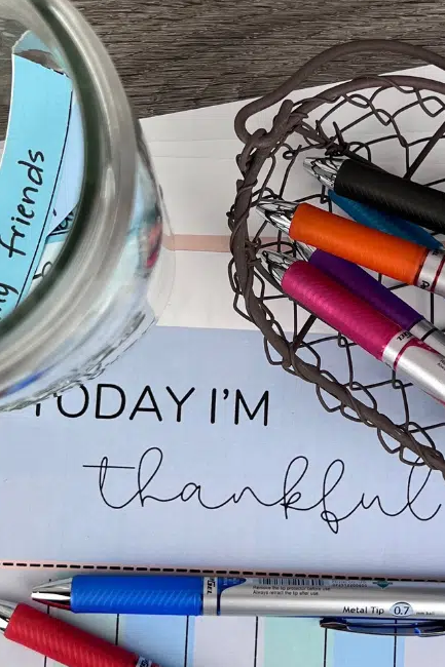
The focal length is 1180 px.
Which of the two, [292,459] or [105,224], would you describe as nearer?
[105,224]

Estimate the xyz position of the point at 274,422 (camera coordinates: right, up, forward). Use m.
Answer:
(0.02, -0.03, 0.44)

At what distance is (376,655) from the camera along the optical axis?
17.4 inches

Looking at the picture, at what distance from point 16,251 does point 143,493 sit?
154 millimetres

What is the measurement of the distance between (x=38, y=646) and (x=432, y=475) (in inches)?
6.3

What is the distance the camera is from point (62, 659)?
0.43 meters

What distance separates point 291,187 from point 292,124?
5cm

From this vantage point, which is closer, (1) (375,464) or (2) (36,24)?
(2) (36,24)

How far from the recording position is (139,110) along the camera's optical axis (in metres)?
0.44

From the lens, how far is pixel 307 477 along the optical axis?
1.45 feet

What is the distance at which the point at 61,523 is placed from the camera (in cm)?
44

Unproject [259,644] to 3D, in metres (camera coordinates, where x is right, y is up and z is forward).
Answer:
(0.01, -0.12, 0.44)

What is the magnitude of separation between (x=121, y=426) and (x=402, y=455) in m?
0.10

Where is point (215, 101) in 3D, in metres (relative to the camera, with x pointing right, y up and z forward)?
(0.00, 0.09, 0.45)

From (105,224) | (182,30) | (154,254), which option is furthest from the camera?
(182,30)

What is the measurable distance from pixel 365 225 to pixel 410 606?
0.14 m

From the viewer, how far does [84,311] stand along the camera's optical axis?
0.96ft

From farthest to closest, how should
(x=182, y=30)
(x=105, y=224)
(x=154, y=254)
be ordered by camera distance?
1. (x=182, y=30)
2. (x=154, y=254)
3. (x=105, y=224)

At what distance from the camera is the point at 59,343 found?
0.29 meters

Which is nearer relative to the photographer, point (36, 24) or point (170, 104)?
point (36, 24)

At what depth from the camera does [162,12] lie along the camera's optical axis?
447 millimetres

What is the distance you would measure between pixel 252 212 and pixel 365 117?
52 millimetres

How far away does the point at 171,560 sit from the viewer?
1.44 feet
